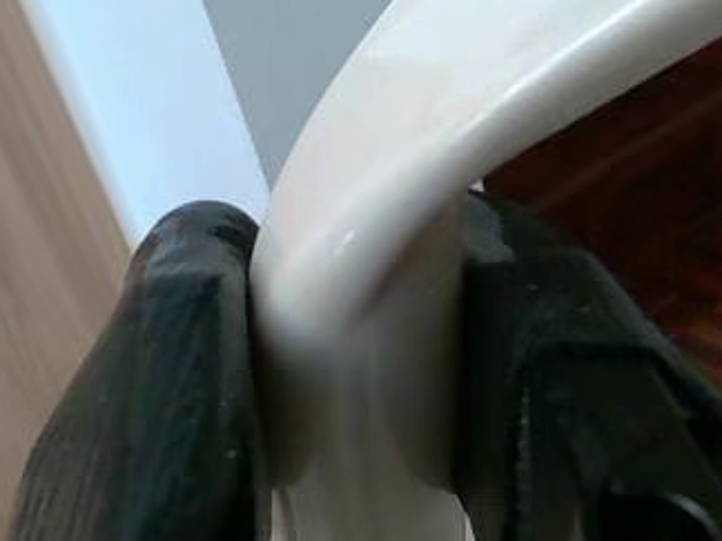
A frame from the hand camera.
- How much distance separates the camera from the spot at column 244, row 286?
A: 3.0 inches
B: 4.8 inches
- A
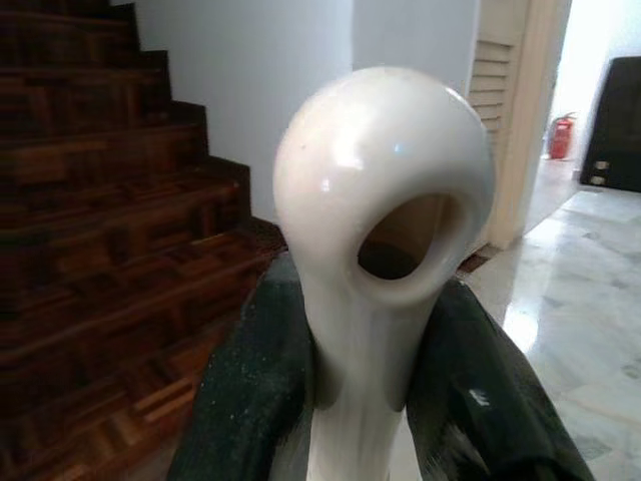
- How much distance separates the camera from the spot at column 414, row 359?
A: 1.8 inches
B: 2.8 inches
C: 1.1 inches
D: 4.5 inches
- B
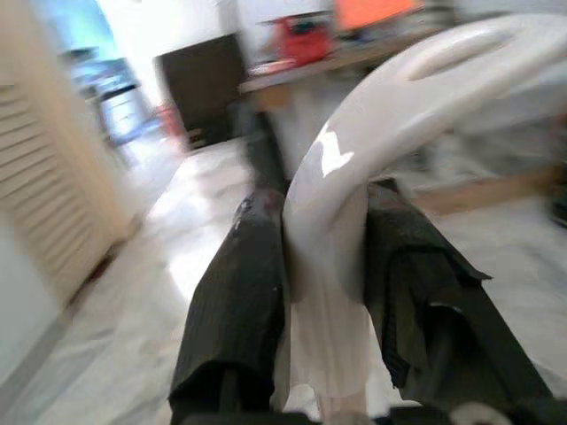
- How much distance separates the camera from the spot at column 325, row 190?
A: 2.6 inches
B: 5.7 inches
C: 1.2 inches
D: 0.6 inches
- A
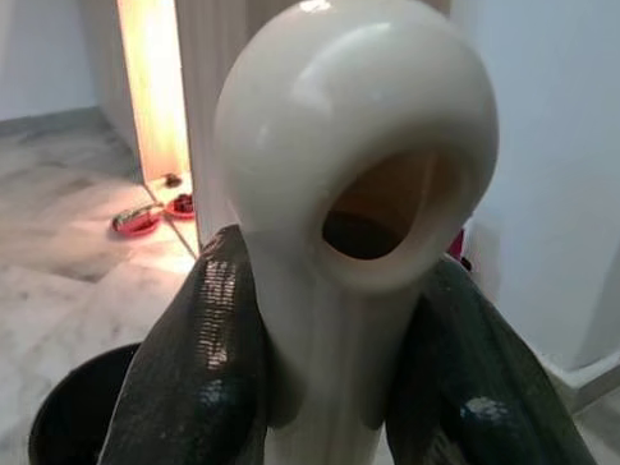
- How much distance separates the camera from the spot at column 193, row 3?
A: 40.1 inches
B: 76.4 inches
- A
